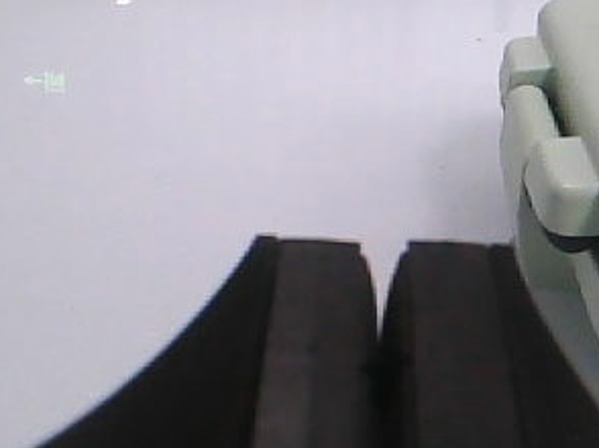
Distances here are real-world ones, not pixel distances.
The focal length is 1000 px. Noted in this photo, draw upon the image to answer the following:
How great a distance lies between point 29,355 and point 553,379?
0.375 metres

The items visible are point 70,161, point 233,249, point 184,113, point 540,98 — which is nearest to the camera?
point 540,98

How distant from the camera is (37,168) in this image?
0.589 metres

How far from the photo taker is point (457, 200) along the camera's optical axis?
549 mm

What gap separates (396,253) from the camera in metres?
0.505

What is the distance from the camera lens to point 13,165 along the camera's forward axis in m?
0.591

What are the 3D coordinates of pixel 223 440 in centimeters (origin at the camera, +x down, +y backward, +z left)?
(1.6, -8.0, 0.6)

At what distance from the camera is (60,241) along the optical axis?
51.7 centimetres

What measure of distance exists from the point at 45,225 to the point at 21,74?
8.63 inches

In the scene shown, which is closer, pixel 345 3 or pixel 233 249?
pixel 233 249

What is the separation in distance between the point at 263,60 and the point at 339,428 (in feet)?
2.185

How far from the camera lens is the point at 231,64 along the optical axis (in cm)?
73.3

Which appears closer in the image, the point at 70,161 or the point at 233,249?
the point at 233,249

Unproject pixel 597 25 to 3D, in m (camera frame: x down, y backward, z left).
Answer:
(-0.100, -0.493, -0.152)

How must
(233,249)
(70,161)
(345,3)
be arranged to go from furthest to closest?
(345,3) → (70,161) → (233,249)

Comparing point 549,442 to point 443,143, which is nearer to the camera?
point 549,442

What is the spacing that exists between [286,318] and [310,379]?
0.035 feet

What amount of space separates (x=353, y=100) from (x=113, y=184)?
0.599 feet

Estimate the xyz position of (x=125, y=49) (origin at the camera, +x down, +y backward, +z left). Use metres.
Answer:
(-0.131, -0.758, 0.132)

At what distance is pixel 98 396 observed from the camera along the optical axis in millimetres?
416

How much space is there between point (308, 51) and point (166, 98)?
0.131 m

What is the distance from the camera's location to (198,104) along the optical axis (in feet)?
2.187

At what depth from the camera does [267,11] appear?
0.841 metres
